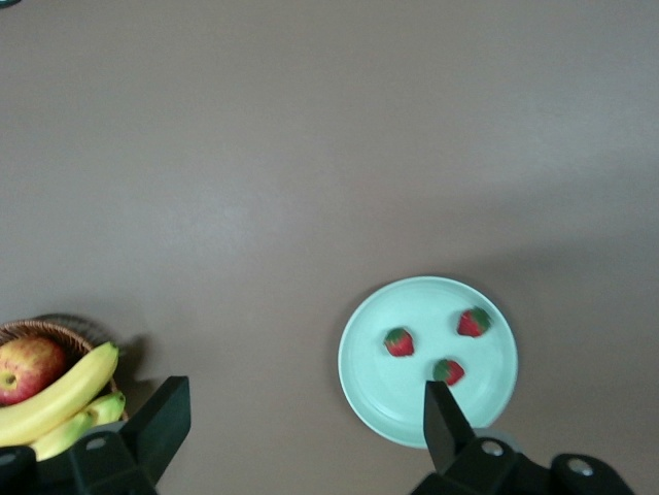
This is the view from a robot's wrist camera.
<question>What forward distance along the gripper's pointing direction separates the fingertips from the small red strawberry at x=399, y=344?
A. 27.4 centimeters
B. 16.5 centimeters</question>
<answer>A</answer>
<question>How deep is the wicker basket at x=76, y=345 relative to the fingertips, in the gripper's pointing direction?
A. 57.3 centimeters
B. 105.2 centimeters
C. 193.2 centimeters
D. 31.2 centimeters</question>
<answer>D</answer>
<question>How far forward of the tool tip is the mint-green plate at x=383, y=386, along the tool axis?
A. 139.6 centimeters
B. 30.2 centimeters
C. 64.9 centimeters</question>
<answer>B</answer>
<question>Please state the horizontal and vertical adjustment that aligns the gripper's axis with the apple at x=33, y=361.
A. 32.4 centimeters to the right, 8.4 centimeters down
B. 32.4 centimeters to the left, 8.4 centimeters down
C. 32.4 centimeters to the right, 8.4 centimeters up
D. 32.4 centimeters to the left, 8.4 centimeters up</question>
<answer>B</answer>
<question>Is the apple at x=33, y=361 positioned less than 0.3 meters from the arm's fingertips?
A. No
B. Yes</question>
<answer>A</answer>
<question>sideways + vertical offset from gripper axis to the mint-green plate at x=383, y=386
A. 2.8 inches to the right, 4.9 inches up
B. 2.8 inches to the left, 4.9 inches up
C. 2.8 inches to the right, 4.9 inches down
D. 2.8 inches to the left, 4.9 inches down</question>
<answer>C</answer>
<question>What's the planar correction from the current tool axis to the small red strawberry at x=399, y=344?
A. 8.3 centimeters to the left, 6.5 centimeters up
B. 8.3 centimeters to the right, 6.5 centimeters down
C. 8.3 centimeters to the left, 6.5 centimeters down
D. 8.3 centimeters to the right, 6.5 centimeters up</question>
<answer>B</answer>
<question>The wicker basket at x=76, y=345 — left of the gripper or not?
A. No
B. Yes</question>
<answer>B</answer>
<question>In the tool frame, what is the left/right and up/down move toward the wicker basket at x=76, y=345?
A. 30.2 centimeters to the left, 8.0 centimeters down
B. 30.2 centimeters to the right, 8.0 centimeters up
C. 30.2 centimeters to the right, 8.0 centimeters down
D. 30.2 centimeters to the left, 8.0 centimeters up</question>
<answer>A</answer>
